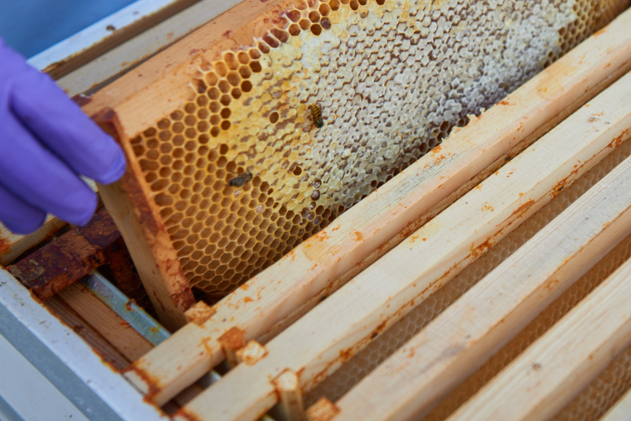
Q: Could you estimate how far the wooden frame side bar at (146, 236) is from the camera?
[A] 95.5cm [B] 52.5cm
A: B
